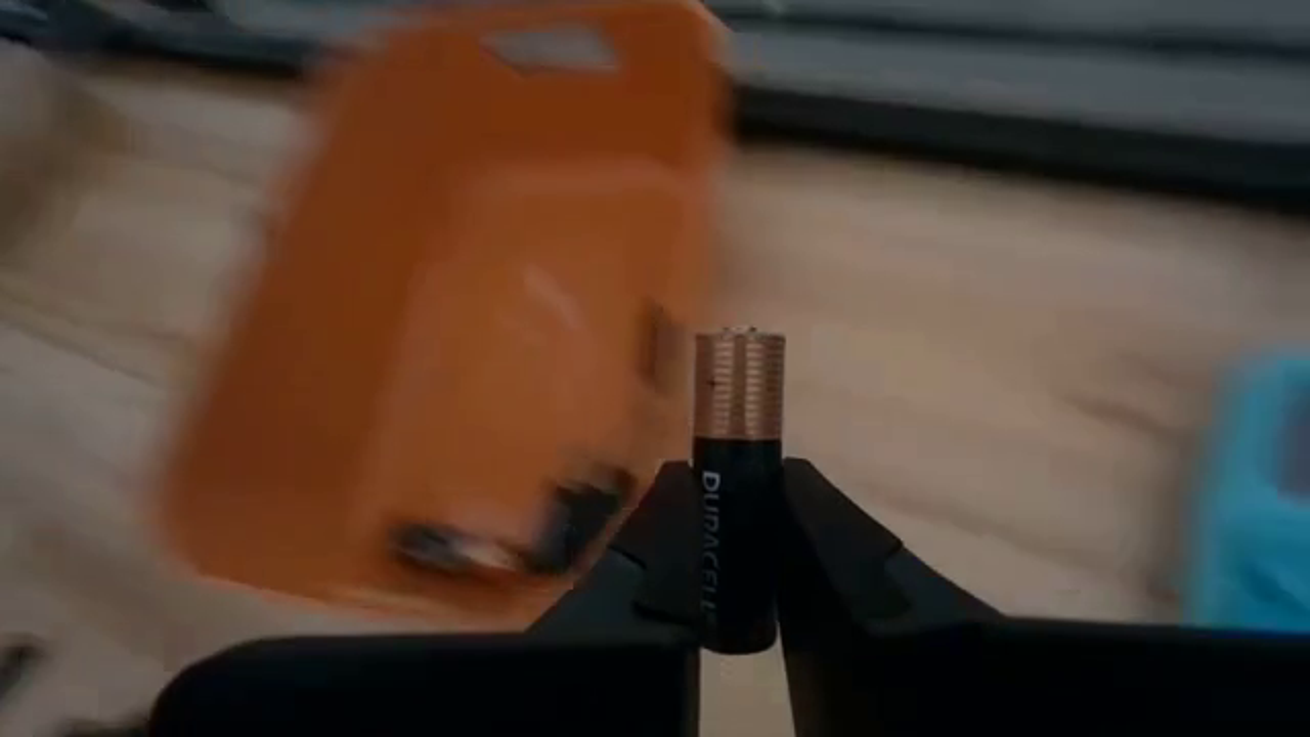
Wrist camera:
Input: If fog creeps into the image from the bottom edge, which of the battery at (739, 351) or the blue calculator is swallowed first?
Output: The blue calculator
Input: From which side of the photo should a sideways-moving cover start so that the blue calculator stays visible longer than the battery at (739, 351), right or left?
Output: Left
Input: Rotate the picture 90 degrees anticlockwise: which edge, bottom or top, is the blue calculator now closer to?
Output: Top
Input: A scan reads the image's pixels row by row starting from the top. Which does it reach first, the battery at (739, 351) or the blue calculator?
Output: The battery
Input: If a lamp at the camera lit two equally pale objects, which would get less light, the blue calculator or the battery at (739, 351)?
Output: The blue calculator
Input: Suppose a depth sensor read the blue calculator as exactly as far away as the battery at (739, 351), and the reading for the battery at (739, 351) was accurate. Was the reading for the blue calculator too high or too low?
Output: Too low
